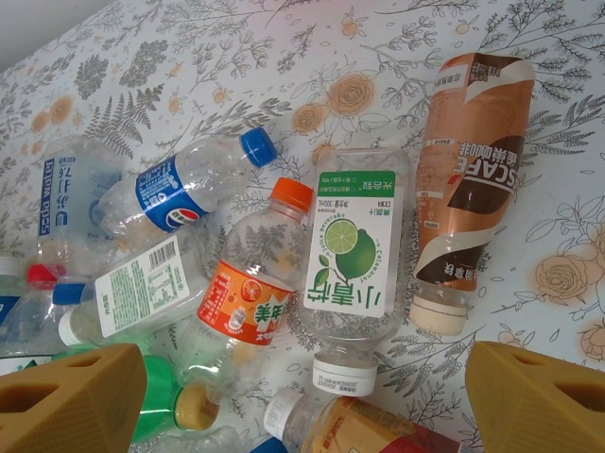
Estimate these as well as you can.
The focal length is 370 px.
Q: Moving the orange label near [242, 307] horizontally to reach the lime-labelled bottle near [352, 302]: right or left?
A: right
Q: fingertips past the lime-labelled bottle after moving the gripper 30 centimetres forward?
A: yes
